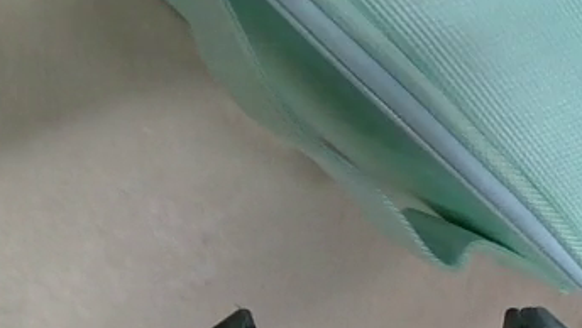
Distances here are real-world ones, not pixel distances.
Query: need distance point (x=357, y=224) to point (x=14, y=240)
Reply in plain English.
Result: The Euclidean distance from point (x=357, y=224) to point (x=14, y=240) measures 11.0 cm.
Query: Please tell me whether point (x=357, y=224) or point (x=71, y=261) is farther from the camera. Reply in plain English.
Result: Between point (x=357, y=224) and point (x=71, y=261), the greater distance from the camera belongs to point (x=357, y=224).
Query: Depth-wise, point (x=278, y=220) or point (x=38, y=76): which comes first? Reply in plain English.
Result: Between point (x=278, y=220) and point (x=38, y=76), the lens is nearest to point (x=38, y=76).
